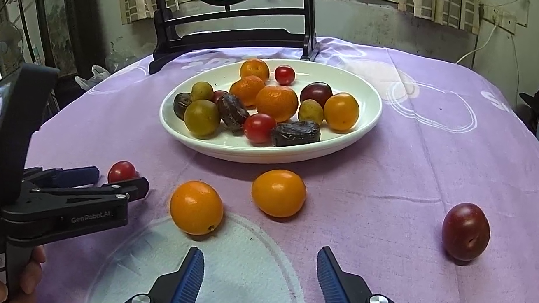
Seen from the wrist camera, is moving the purple cloth seen at (448, 143) toward the orange fruit seen at (197, 206) a move to the right or to the left?
(a) left
(b) right
-> a
To reach the orange fruit seen at (197, 206), which vertical direction in the picture must the white plate seen at (338, 141) travel?
(a) up
(b) down
-> b
Vertically in the frame, which direction is the orange fruit seen at (197, 206) from the purple cloth seen at (448, 143): down or up?
(a) down
(b) up
-> a
From the camera's view, does the white plate seen at (338, 141) sit to the right or to the left of the purple cloth seen at (448, 143)?
(a) right
(b) left
-> b
